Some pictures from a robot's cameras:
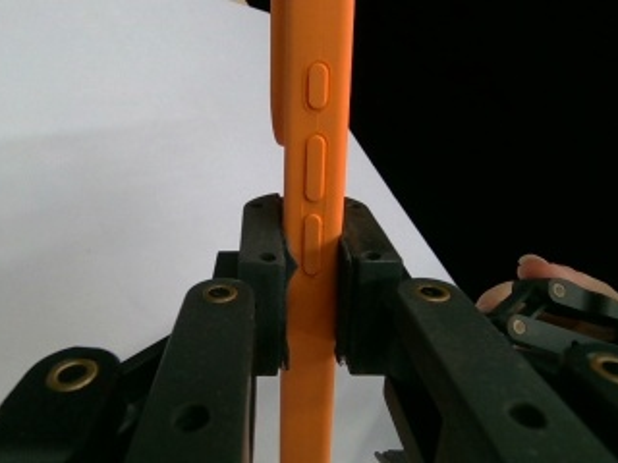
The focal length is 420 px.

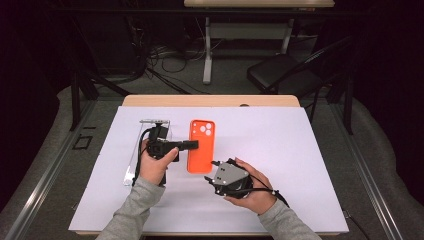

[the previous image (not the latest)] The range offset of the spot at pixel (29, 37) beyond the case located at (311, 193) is 17 centimeters.
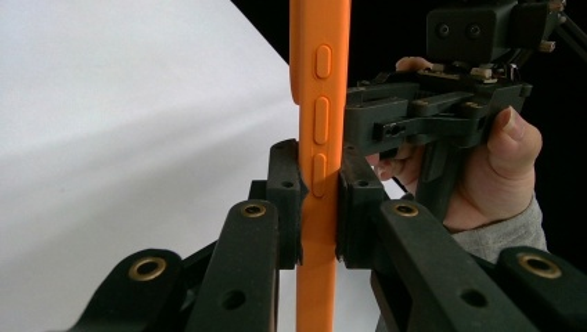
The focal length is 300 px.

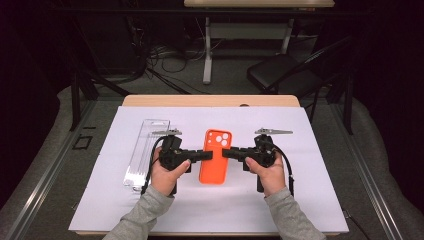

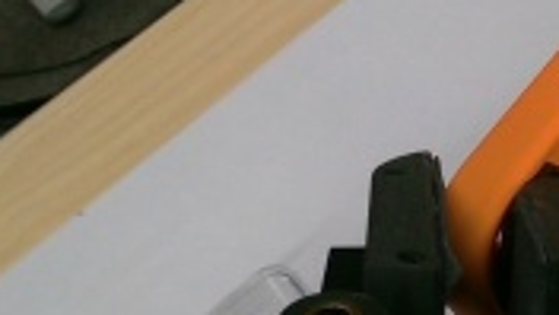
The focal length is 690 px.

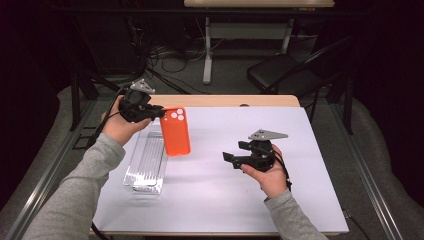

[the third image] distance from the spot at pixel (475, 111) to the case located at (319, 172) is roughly 11 centimeters
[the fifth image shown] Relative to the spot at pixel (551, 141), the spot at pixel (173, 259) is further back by 27 centimeters.
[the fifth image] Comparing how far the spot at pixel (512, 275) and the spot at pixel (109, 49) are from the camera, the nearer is the spot at pixel (512, 275).
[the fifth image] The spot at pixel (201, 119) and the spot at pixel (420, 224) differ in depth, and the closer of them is the spot at pixel (420, 224).
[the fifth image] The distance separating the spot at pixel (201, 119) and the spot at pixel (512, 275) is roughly 32 centimeters.
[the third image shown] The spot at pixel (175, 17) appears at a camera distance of 39 centimeters.
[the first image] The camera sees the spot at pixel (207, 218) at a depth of 30 centimeters.
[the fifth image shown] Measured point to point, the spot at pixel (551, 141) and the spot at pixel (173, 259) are 29 centimeters apart.
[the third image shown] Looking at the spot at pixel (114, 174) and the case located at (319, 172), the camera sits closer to the case located at (319, 172).
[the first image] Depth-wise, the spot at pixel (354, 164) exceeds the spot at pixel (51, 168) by 28 centimeters.
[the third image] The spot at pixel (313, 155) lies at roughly 9 centimeters from the camera.
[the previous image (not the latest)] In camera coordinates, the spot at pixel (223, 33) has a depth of 46 centimeters.
